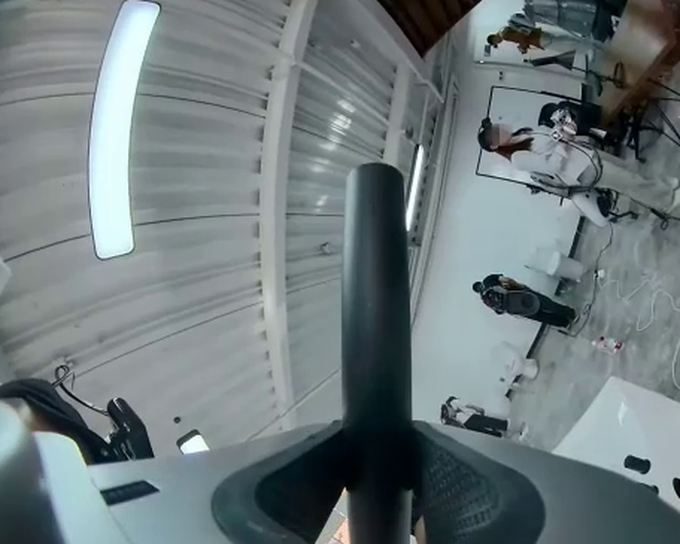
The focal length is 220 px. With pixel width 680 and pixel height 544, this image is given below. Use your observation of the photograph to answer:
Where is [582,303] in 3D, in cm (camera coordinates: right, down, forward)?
(294.2, 24.4, 179.3)

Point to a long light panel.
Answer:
(121, 122)

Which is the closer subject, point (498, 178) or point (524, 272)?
point (498, 178)

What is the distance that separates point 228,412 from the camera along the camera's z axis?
1.808 m

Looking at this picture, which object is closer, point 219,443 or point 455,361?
point 219,443

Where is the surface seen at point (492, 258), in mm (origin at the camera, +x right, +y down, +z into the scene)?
(2597, -319, 3349)

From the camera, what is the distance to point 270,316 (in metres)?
1.922

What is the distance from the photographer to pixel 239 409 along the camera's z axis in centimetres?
190.0

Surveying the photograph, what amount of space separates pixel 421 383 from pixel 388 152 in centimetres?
464.5

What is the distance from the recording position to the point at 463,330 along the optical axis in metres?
3.783

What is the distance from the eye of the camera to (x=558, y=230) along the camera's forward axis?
259.7cm

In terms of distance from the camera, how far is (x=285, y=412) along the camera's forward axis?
7.145 feet

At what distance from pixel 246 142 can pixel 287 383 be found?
2126mm

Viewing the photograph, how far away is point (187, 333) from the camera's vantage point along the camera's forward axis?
57.61 inches

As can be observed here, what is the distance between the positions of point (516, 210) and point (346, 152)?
2.859 metres

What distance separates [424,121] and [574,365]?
378.7 cm

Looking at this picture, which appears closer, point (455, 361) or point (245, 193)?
point (245, 193)

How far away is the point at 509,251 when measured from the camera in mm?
3156

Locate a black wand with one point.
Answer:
[378,318]
